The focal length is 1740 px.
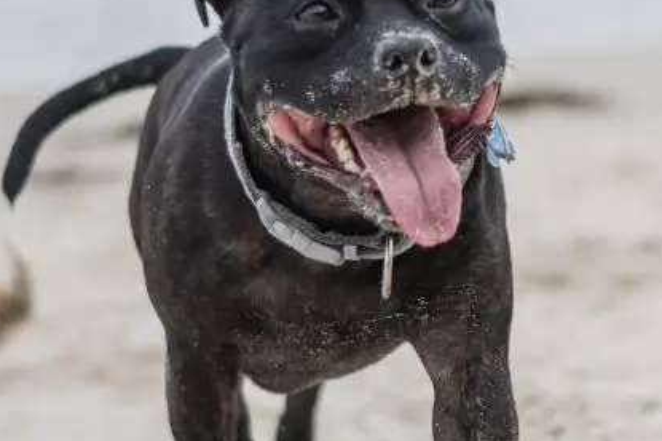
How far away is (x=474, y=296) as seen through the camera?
12.6 feet

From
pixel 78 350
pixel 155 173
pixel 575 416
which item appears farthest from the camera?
pixel 78 350

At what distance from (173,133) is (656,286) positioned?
11.2 feet

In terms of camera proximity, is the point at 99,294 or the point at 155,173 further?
the point at 99,294

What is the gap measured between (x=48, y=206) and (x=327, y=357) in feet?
16.5

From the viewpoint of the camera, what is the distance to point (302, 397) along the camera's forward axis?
527 cm

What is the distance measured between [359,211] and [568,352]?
9.73ft

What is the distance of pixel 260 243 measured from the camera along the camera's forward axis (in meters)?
3.90

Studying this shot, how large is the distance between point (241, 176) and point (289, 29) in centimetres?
38

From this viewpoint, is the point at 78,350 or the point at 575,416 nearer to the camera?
the point at 575,416

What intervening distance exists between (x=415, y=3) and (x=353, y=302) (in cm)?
68

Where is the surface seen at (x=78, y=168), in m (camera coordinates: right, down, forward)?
(-1.36, -0.28, 9.51)

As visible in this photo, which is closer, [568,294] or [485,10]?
[485,10]

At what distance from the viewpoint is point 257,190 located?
3.85m

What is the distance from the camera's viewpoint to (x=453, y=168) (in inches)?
139

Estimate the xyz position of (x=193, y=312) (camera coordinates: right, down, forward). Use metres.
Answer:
(-0.32, 0.21, 4.05)

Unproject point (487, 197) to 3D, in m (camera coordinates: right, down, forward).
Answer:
(0.35, -0.05, 3.89)

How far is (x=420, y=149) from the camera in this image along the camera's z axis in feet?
11.6

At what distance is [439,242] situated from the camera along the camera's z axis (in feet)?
11.4

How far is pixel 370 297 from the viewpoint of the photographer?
3.84 metres

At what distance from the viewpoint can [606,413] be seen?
18.7 ft

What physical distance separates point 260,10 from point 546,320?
11.0ft

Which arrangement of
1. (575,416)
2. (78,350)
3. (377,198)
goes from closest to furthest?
(377,198), (575,416), (78,350)
